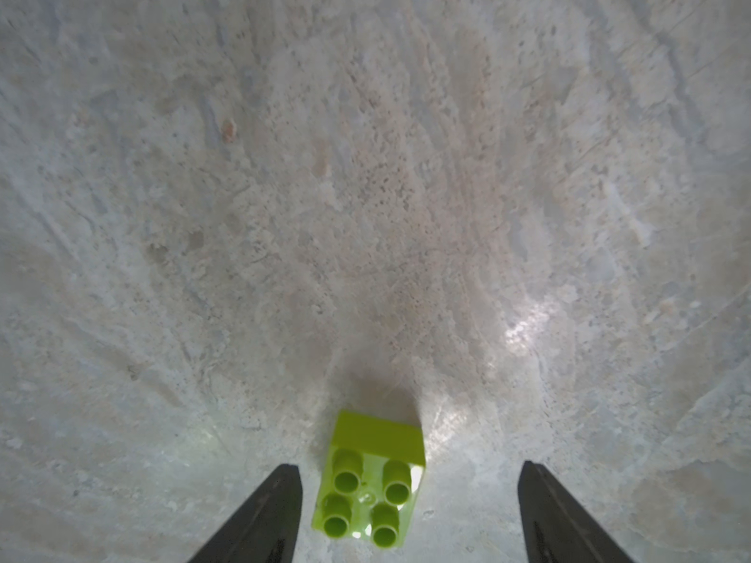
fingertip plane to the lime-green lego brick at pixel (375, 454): 0.013 metres
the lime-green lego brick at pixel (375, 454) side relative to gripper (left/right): Left
